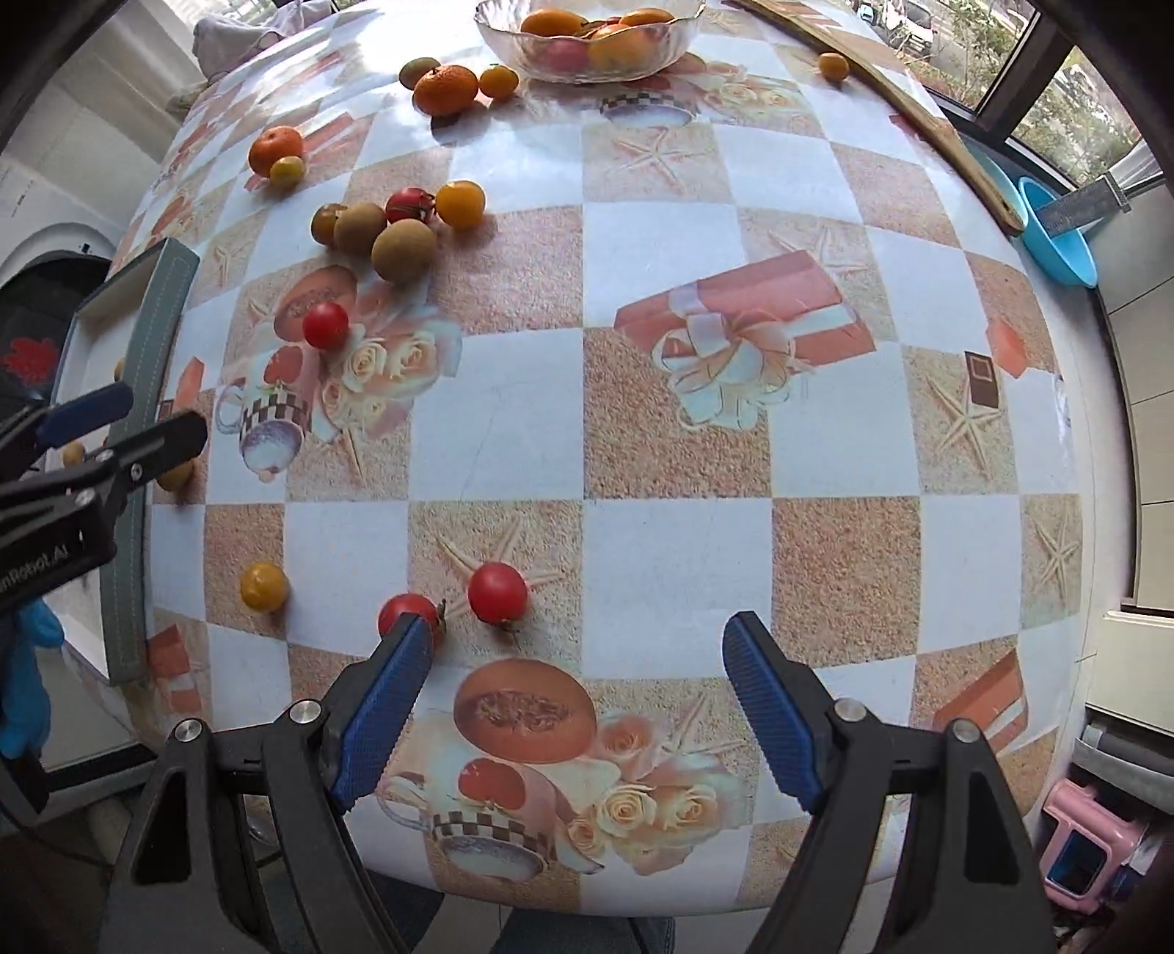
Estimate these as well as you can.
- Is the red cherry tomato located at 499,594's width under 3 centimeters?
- Yes
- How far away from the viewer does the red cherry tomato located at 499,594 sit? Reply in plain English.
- The distance from the camera to the red cherry tomato located at 499,594 comes out to 14.1 centimeters.
